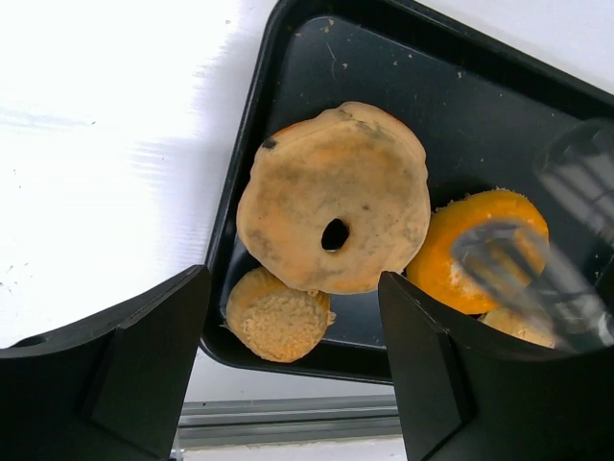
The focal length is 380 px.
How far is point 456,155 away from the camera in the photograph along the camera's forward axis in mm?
251

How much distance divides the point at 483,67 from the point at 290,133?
130 millimetres

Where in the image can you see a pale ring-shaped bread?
(326, 173)

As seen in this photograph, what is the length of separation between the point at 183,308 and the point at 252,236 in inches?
3.42

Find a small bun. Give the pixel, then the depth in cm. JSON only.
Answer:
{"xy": [278, 322], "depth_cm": 23.1}

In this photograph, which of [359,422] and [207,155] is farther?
[359,422]

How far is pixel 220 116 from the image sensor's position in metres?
0.212

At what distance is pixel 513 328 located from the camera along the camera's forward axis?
0.915 ft

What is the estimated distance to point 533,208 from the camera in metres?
0.244

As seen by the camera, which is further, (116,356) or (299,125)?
(299,125)

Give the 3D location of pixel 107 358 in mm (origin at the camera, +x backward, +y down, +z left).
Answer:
(-75, 25, 40)

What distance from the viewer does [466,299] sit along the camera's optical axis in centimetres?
25.4

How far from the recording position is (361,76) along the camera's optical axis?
22.0 centimetres

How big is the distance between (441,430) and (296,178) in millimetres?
134

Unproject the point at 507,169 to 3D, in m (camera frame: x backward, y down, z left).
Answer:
(-0.263, -0.045, -0.141)

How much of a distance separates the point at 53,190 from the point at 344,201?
163 mm

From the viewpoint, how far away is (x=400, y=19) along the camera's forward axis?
0.648ft

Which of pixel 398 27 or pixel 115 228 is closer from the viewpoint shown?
pixel 398 27

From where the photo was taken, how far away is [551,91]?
0.235 meters
